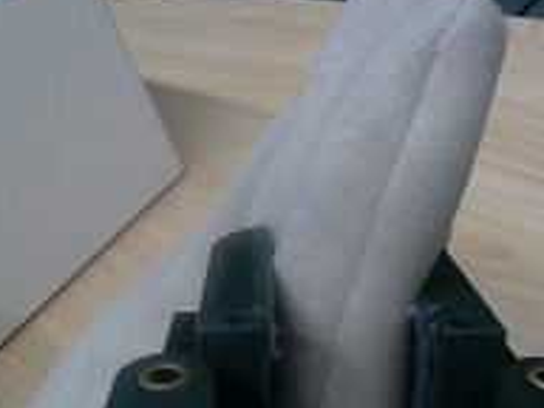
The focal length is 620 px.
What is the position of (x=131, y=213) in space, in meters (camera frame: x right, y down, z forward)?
(-0.080, 0.006, 0.352)

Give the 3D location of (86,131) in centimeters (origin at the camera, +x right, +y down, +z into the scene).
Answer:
(-9.5, -3.6, 31.6)

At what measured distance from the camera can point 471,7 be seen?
3.26 inches

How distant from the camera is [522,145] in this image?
319 millimetres

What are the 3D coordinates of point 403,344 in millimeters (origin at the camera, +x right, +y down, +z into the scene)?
(18, 20, 85)

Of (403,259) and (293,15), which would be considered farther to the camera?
(293,15)

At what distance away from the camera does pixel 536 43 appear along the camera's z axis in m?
0.38

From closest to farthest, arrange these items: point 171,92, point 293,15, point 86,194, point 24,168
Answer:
point 24,168, point 86,194, point 171,92, point 293,15

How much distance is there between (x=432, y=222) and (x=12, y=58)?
0.24m

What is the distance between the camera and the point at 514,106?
0.34 metres

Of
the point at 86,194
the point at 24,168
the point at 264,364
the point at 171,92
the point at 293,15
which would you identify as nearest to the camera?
the point at 264,364

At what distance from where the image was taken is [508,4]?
159.1 cm

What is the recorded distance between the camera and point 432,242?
0.279 ft

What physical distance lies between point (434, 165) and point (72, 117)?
25.7 cm

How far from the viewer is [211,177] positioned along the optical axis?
1.212 ft

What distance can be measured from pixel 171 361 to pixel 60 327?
0.26m

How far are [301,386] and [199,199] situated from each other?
0.899 ft

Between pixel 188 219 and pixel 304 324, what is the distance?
0.869 feet

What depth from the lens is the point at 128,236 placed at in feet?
1.15

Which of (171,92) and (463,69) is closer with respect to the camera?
(463,69)

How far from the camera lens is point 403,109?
0.275 ft

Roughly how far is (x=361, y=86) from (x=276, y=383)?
1.71 inches
